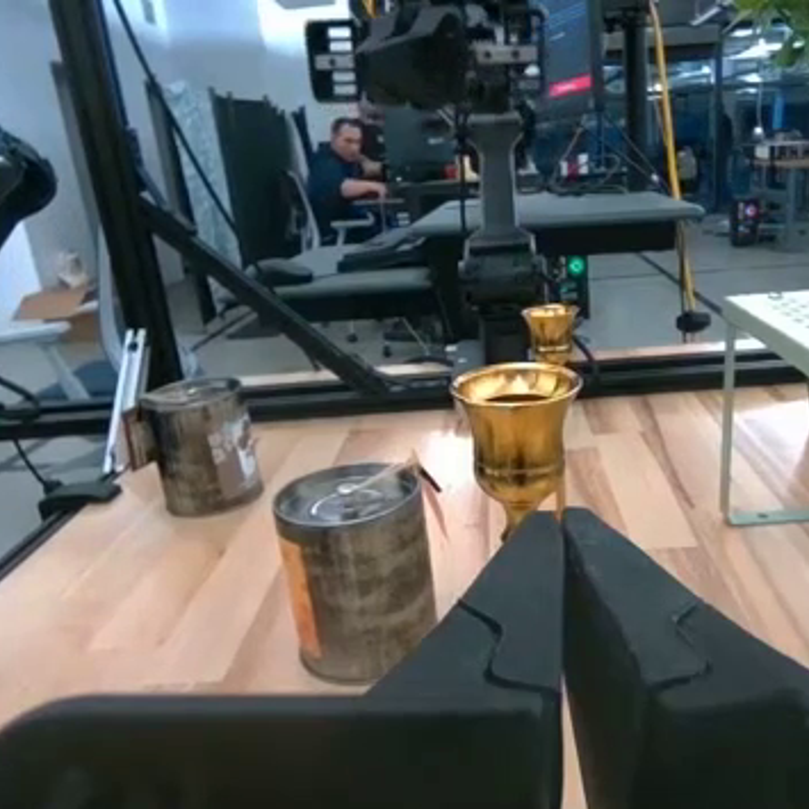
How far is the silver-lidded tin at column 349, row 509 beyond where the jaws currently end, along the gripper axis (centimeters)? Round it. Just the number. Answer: 22
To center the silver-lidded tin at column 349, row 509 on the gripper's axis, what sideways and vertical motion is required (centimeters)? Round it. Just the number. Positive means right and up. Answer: -8, -11
